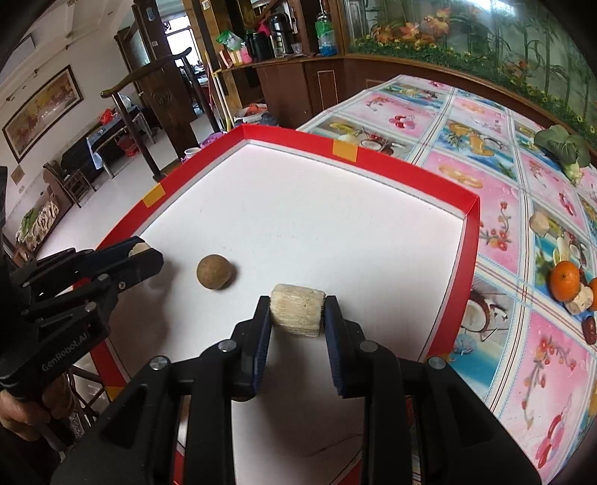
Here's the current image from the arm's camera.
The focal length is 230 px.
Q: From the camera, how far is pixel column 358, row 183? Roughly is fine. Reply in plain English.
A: Pixel column 358, row 183 sits about 0.19 meters away.
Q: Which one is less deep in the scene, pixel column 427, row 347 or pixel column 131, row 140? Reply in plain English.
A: Pixel column 427, row 347 is the nearer one.
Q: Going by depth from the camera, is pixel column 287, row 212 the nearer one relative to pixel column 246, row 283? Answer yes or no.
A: No
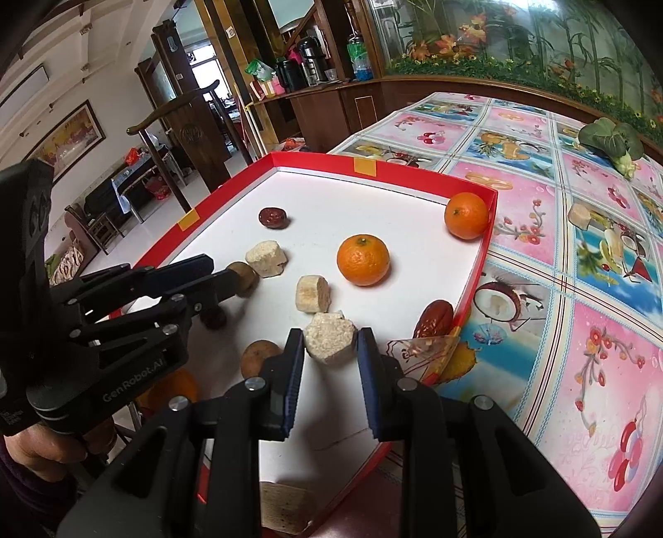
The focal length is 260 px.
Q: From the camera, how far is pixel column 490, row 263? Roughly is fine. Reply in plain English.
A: Pixel column 490, row 263 sits about 0.15 meters away.
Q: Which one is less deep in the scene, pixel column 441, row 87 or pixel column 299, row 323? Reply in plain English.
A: Pixel column 299, row 323 is the nearer one.
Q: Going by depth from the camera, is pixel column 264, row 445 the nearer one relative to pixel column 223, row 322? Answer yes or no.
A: Yes
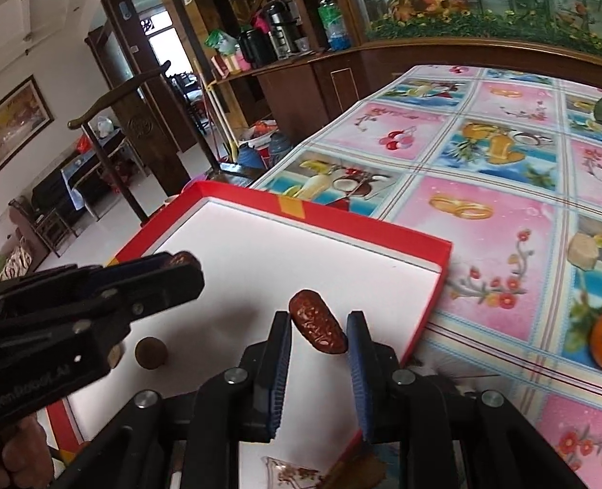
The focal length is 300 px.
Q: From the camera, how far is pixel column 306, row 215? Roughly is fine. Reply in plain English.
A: Pixel column 306, row 215 sits about 0.22 meters away.
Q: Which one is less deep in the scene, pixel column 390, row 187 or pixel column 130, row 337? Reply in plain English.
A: Pixel column 130, row 337 is the nearer one.
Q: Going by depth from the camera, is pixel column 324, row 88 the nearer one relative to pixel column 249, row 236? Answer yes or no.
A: No
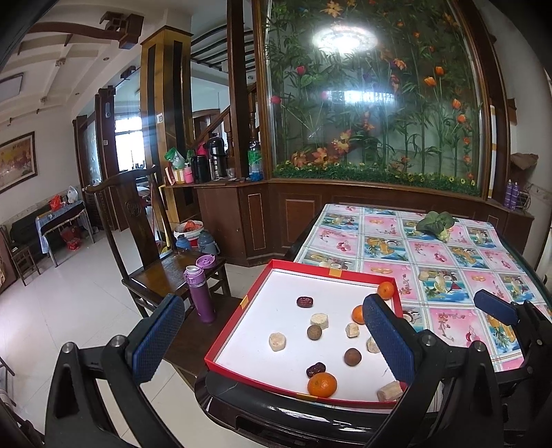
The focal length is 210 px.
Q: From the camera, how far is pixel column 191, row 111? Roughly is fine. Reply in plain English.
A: Pixel column 191, row 111 sits about 1.89 meters away.
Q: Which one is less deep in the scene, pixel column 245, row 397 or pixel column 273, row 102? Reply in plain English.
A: Pixel column 245, row 397 is the nearer one.
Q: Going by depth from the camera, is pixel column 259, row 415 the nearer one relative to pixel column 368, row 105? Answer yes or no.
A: Yes
